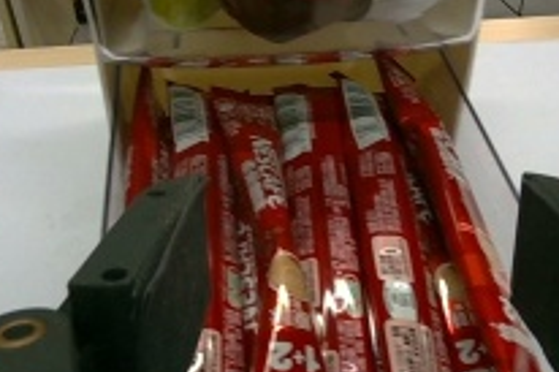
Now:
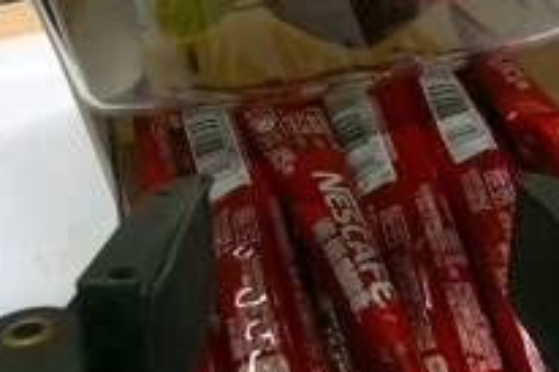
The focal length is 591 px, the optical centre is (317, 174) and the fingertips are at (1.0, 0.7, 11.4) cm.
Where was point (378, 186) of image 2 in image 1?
[298, 154]
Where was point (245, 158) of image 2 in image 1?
[208, 127]
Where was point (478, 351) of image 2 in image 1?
[342, 257]
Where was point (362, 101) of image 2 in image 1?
[300, 102]
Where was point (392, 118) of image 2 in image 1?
[318, 114]
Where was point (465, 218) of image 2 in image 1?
[355, 180]
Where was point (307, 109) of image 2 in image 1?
[260, 104]
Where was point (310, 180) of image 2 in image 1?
[247, 140]
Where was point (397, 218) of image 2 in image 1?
[305, 174]
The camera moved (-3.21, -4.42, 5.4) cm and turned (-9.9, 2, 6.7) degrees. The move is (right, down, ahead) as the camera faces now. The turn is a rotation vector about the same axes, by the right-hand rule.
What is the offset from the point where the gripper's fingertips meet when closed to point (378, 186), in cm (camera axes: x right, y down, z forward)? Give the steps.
Same point in image 1: (298, 154)
Lens distortion: small
Corrected for the turn = (298, 154) rotated by (9.9, -2, -6.7) degrees = (268, 54)
Disparity in y = 54 - 186 = -132 px
Pixels from centre = 54 - 174 = -120 px
Depth = (focal length · move down - pixels from centre · move ahead) / disparity = (591 · (-4.42) - (-120) · 5.4) / (-132) = (-2612.22 - (-648)) / (-132) = -1964.22 / (-132) = 14.9 cm
Right of the camera = (x - centre x) · depth / focal length = (378 - 317) · 14.9 / 591 = 1.5 cm
Down from the camera = (y - centre y) · depth / focal length = (186 - 174) · 14.9 / 591 = 0.3 cm
From the fingertips = (right, down, depth) - fingertips = (1.5, 0.3, 14.9) - (1.0, 0.7, 11.4) = (0.5, -0.4, 3.5) cm
Between the fingers? no
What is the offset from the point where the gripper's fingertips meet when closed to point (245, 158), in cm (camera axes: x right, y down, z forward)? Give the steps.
Same point in image 1: (208, 127)
Lens distortion: small
Corrected for the turn = (208, 127) rotated by (9.9, -2, -6.7) degrees = (172, 36)
Disparity in y = 36 - 158 = -122 px
Pixels from centre = 36 - 174 = -138 px
Depth = (focal length · move down - pixels from centre · move ahead) / disparity = (591 · (-4.42) - (-138) · 5.4) / (-122) = (-2612.22 - (-745.2)) / (-122) = -1867.02 / (-122) = 15.3 cm
Right of the camera = (x - centre x) · depth / focal length = (245 - 317) · 15.3 / 591 = -1.9 cm
Down from the camera = (y - centre y) · depth / focal length = (158 - 174) · 15.3 / 591 = -0.4 cm
From the fingertips = (right, down, depth) - fingertips = (-1.9, -0.4, 15.3) - (1.0, 0.7, 11.4) = (-2.9, -1.1, 3.9) cm
Between the fingers? no
